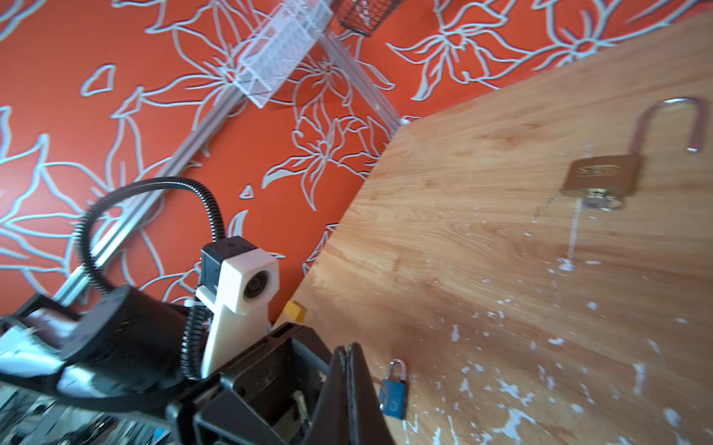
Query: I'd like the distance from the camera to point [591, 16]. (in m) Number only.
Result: 0.397
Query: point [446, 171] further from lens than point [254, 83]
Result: Nope.
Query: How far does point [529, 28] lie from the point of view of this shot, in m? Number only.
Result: 0.456
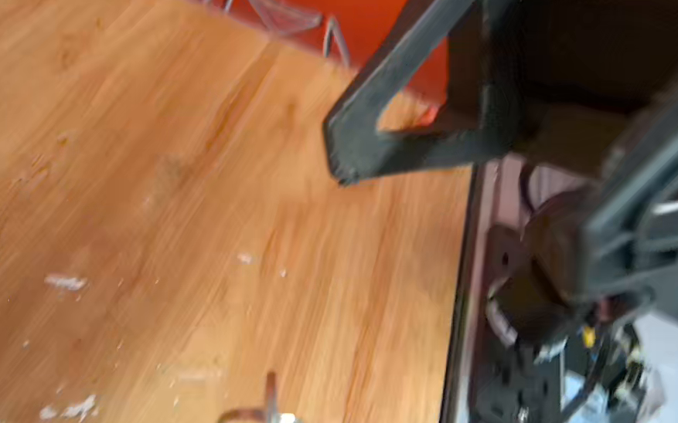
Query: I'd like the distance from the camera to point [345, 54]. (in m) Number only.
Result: 0.707
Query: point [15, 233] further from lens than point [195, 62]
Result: Nope.
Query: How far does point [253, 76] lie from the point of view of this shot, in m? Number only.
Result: 0.570
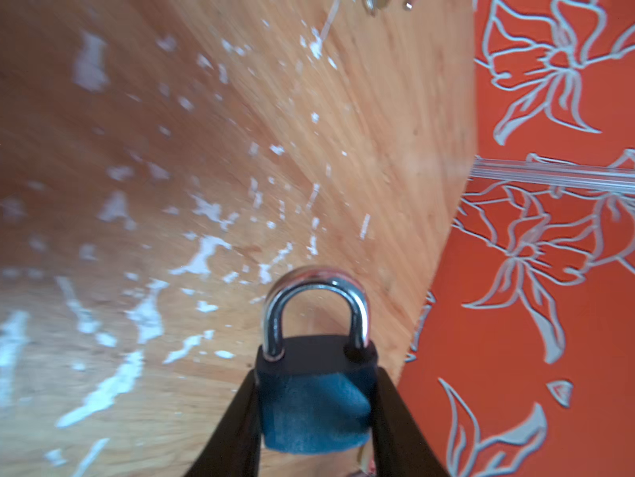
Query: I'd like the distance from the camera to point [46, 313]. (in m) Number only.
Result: 0.110
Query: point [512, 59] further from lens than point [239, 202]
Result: Yep.
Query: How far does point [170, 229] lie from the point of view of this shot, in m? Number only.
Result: 0.140
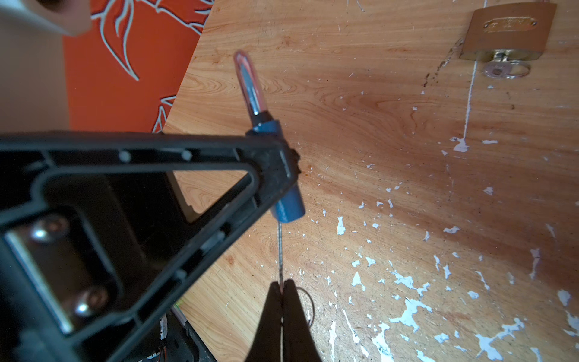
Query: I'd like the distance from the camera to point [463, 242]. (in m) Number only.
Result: 0.182
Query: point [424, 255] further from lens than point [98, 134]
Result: Yep.
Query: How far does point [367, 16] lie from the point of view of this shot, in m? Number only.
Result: 0.283
